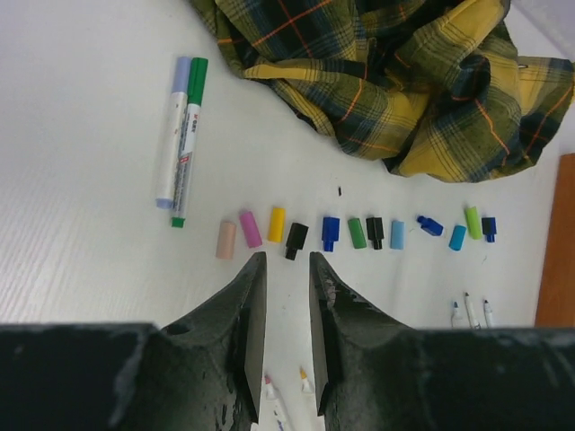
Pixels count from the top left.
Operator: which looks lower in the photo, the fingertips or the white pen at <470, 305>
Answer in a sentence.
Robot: The white pen at <470, 305> is lower in the photo.
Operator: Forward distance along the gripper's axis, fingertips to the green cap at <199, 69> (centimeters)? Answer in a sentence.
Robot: Looking down the gripper's axis, the fingertips are behind the green cap at <199, 69> by 19.0 cm.
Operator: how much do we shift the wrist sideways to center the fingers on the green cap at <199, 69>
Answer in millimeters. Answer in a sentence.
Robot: The left/right displacement of the green cap at <199, 69> relative to the tool tip is 72 mm to the left.
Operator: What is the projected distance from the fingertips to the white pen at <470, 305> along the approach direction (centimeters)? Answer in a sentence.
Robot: The along-axis distance from the fingertips to the white pen at <470, 305> works out to 10.6 cm.
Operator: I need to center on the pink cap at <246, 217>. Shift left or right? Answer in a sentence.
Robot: Relative to my fingers, the pink cap at <246, 217> is on my left.
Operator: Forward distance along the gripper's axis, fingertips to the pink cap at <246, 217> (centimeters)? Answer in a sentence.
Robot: The remaining forward travel before the fingers are even with the pink cap at <246, 217> is 10.7 cm.
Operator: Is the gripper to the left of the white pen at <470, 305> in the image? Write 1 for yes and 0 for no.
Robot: 1
